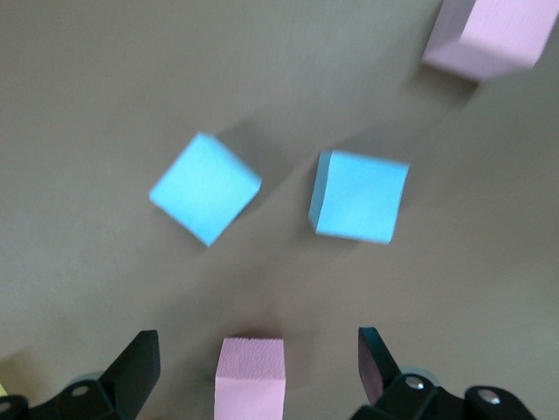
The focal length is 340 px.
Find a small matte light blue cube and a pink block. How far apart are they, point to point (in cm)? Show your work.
Small matte light blue cube: at (204, 190), depth ≈ 25.2 cm
Pink block: at (251, 367), depth ≈ 30.4 cm
Offset in the image plane ≈ 15.9 cm
Depth offset = 30.4 − 25.2 = 5.2 cm
Distance = √(offset in the image plane² + depth offset²) = √(15.9² + 5.2²) = 16.7 cm
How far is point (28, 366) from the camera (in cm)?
34.0
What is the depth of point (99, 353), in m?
0.338
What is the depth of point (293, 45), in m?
0.288
